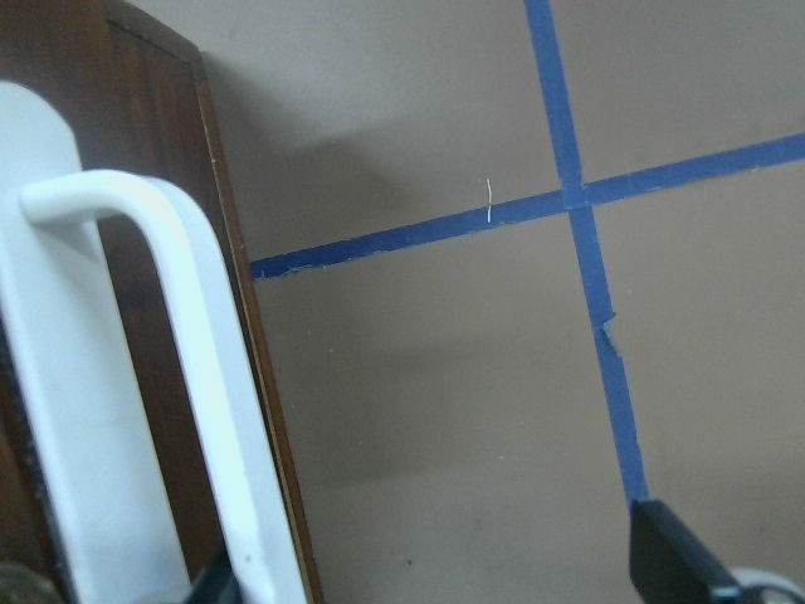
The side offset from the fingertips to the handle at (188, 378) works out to 5.3 centimetres to the left.
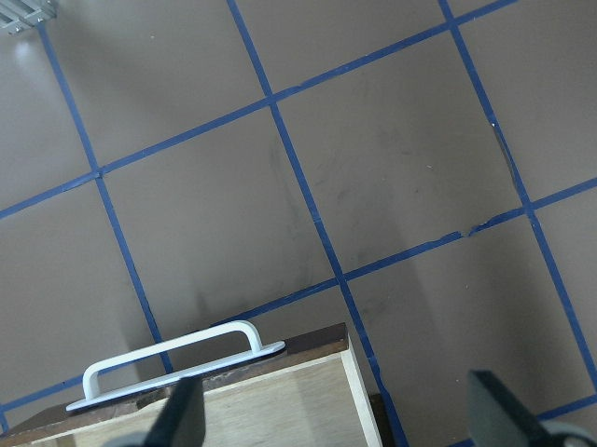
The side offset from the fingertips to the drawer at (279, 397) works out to 3.3 centimetres to the left.
